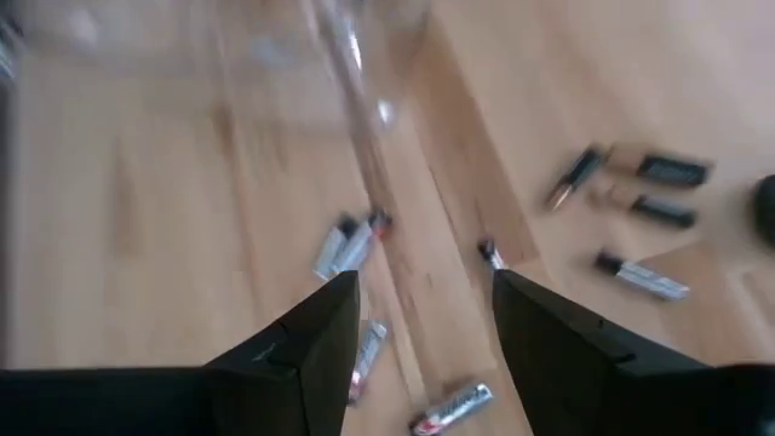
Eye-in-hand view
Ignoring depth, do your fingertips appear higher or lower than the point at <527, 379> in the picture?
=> higher
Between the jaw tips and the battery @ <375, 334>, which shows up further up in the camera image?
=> the jaw tips
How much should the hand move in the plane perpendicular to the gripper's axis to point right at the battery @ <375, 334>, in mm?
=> 22mm to the left, 94mm down
